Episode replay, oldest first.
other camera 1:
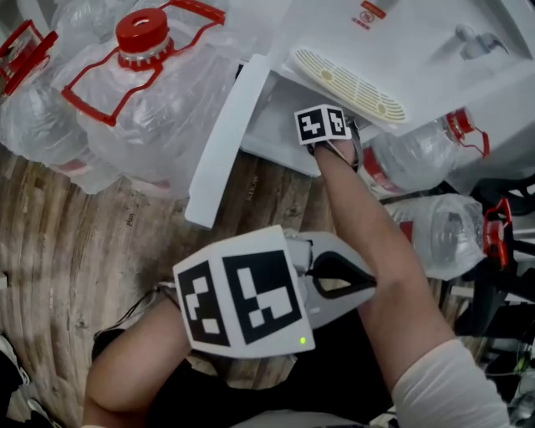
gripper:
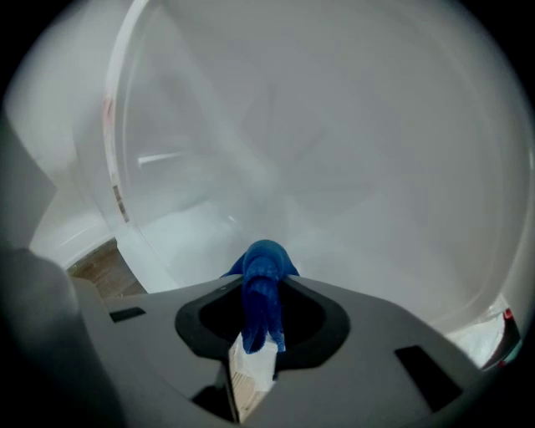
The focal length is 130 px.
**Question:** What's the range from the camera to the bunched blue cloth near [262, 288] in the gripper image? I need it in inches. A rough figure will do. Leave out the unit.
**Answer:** 3

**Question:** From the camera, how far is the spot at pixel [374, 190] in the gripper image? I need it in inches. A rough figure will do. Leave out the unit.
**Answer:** 5

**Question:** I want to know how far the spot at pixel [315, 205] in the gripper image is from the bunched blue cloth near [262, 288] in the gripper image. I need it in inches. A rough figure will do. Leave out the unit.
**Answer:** 6

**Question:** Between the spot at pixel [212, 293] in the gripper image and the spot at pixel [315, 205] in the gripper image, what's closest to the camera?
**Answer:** spot at pixel [212, 293] in the gripper image

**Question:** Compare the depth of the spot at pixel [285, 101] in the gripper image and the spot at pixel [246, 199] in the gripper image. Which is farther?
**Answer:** spot at pixel [246, 199] in the gripper image

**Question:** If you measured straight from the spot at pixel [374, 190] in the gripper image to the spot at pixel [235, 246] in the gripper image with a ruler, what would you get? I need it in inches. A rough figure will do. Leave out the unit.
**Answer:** 10

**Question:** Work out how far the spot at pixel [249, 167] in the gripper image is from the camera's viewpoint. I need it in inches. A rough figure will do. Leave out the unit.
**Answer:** 8

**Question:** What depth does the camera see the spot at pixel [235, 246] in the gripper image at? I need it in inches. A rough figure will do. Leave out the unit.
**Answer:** 10

